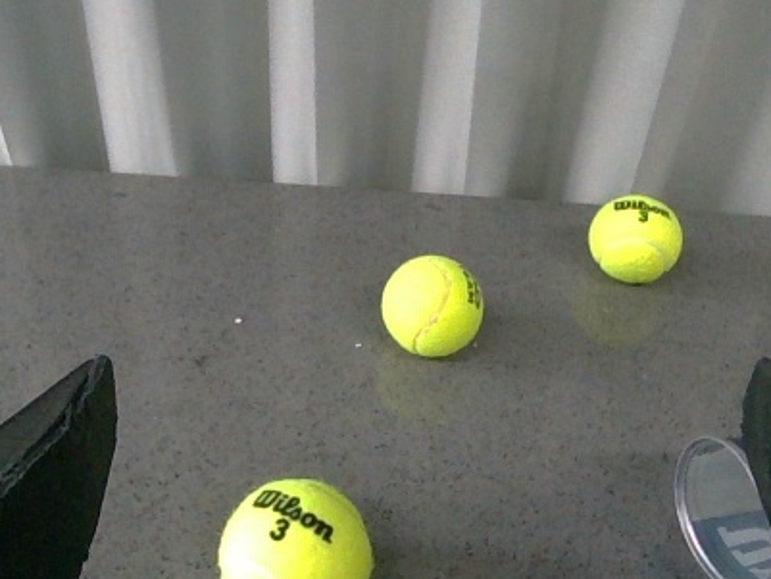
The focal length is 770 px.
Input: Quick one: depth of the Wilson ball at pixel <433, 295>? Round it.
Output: approximately 49 cm
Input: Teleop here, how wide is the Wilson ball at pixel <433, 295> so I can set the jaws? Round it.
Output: approximately 7 cm
